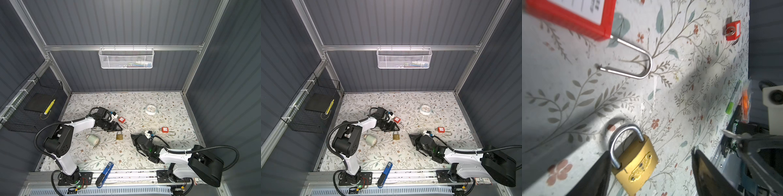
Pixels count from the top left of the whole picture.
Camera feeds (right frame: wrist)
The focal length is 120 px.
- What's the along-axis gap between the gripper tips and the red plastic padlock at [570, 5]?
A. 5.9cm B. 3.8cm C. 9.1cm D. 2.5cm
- D
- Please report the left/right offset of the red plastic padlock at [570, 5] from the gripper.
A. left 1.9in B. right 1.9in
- A
